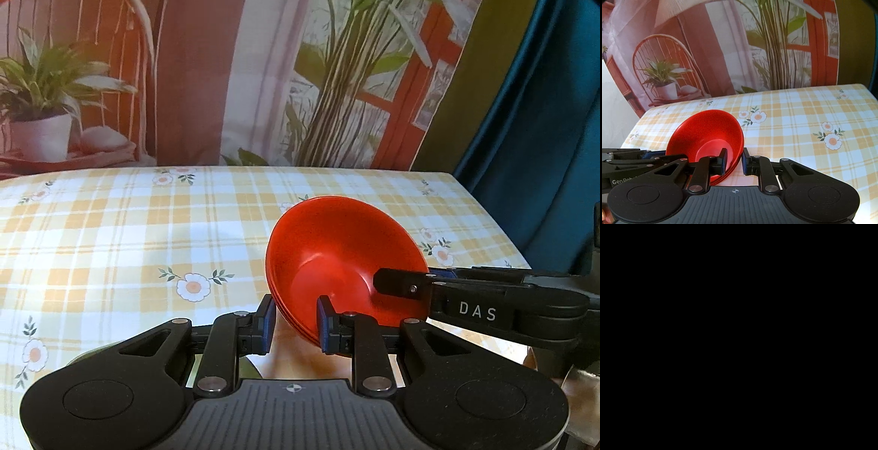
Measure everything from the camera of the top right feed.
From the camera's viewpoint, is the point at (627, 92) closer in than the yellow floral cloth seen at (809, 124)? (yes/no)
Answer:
no
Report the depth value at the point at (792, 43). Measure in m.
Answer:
0.306 m
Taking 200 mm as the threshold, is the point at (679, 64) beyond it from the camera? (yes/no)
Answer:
yes
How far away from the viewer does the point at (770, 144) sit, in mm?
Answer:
240 mm
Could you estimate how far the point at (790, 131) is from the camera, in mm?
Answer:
245 mm
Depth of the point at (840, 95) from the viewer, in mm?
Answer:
270 mm
